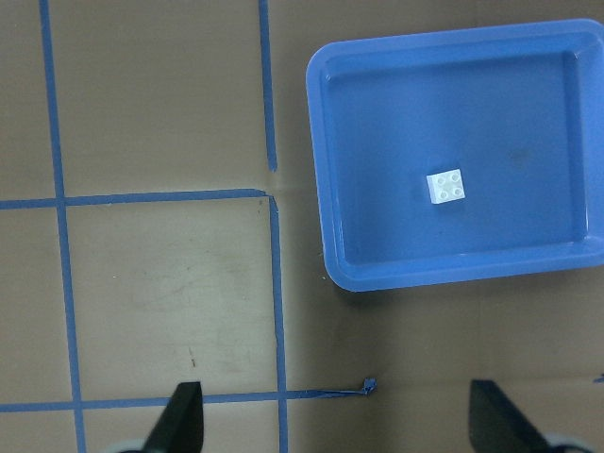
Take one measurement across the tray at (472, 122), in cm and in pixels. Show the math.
True size ~ 26.5 cm
Edges: (452, 31), (477, 278)
Apparent size = sqrt((477 - 452)**2 + (278 - 31)**2) = 248 px
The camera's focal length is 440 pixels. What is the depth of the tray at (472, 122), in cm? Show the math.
Distance = focal length * true size / apparent size = 440 * 26.5 / 248 = 47.0 cm
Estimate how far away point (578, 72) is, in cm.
49.4
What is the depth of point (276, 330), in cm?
51.2
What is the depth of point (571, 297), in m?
0.516
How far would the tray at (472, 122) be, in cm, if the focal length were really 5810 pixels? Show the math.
Distance = focal length * true size / apparent size = 5810 * 26.5 / 248 = 620.8 cm
